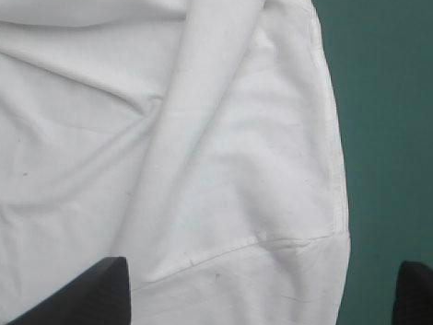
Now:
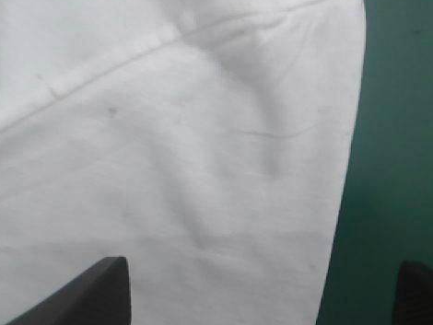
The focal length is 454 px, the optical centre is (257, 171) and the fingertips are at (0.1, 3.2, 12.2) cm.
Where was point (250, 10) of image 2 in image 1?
[294, 237]
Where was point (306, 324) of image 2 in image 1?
out of view
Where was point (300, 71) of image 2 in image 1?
[315, 269]
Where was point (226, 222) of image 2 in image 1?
out of view
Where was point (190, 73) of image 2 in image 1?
[259, 261]
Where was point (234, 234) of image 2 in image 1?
out of view
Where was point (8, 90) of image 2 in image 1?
[170, 258]
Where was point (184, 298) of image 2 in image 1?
out of view
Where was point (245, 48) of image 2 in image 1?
[289, 254]
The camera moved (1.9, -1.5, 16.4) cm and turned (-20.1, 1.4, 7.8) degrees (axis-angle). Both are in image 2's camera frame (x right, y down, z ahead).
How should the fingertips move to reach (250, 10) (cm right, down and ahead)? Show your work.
Match in image 1: (294, 237)
Lens distortion: small
Corrected for the turn = (294, 237) rotated by (20.1, -1.4, -7.8) degrees = (281, 71)
Disparity in y = 71 - 10 = 61 px
Pixels from centre = 71 - 171 = -100 px
Depth = (focal length * move down - pixels from centre * move ahead) / disparity = (454 * (-1.5) - (-100) * 16.4) / 61 = (-681 - (-1640)) / 61 = 959 / 61 = 15.7 cm
Right of the camera = (x - centre x) * depth / focal length = (250 - 257) * 15.7 / 454 = -0.2 cm
Down from the camera = (y - centre y) * depth / focal length = (10 - 171) * 15.7 / 454 = -5.6 cm
Offset = (right, down, depth) - fingertips = (-0.2, -5.6, 15.7) - (0.1, 3.2, 12.2) = (-0.3, -8.8, 3.5) cm
Between the fingers? no
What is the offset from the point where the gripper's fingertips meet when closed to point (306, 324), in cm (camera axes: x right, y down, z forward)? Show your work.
Match in image 1: out of view, so can't triangulate
Depth: about 18.1 cm
Right of the camera = (x - centre x) * depth / focal length = (306 - 257) * 18.1 / 454 = 2.0 cm
Down from the camera = (y - centre y) * depth / focal length = (324 - 171) * 18.1 / 454 = 6.1 cm
Offset = (right, down, depth) - fingertips = (2.0, 6.1, 18.1) - (0.1, 3.2, 12.2) = (1.9, 2.9, 5.9) cm
Between the fingers? no
